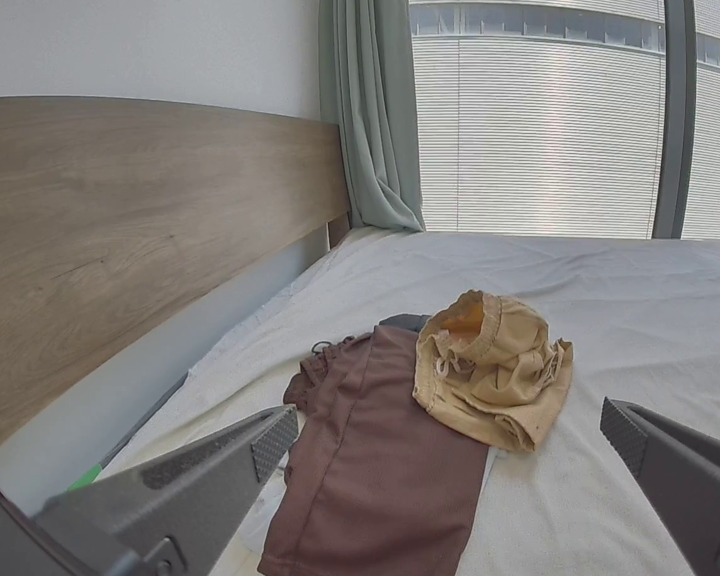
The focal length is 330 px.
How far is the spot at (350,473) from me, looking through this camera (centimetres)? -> The spot at (350,473) sits about 34.9cm away.
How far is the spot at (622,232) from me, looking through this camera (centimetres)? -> The spot at (622,232) sits about 126.8cm away.
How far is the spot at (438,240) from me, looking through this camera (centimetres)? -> The spot at (438,240) sits about 127.8cm away.
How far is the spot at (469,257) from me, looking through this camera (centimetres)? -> The spot at (469,257) sits about 107.3cm away.
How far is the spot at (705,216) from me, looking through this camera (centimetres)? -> The spot at (705,216) sits about 100.4cm away.
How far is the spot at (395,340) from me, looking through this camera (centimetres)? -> The spot at (395,340) sits about 55.9cm away.
